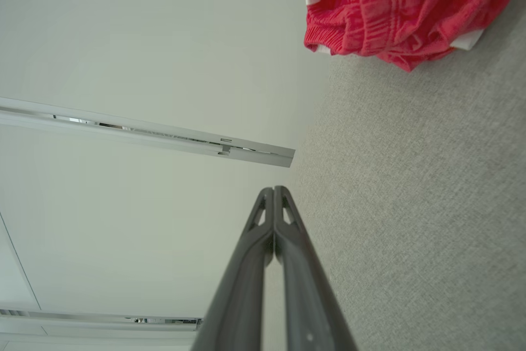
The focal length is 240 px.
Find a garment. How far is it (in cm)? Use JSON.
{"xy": [392, 29], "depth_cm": 12.6}
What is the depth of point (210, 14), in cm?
59.6
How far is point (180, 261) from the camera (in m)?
1.07
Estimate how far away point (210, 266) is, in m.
1.10
